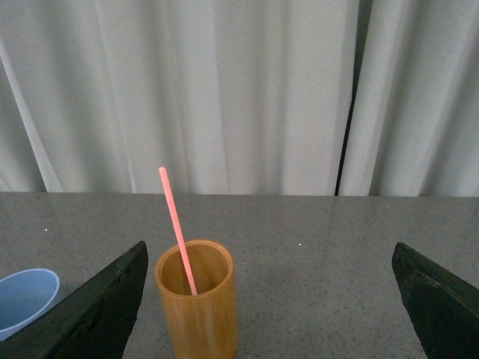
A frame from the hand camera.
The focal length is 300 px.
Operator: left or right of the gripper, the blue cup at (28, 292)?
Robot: left
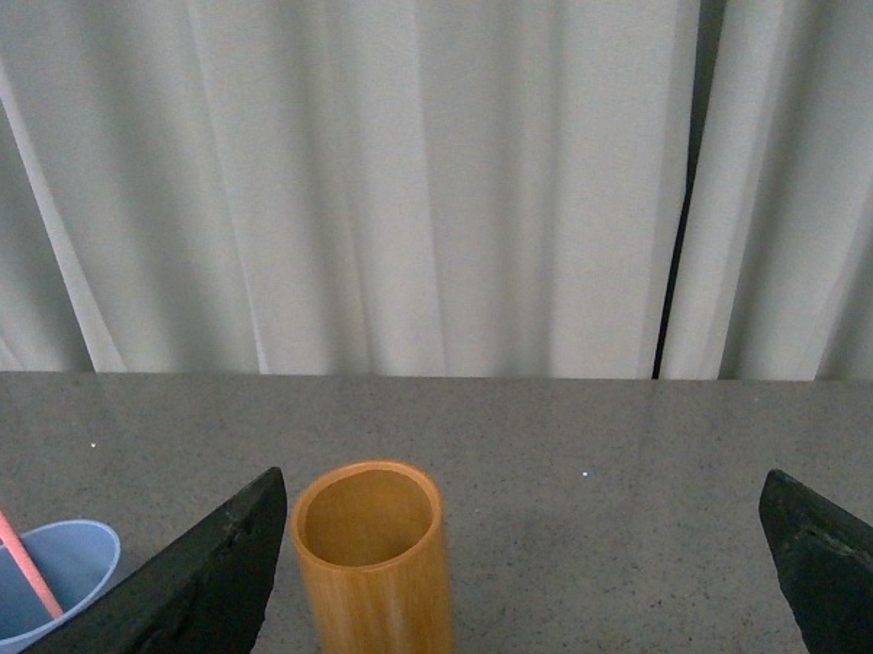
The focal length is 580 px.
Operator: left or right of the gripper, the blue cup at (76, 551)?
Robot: left
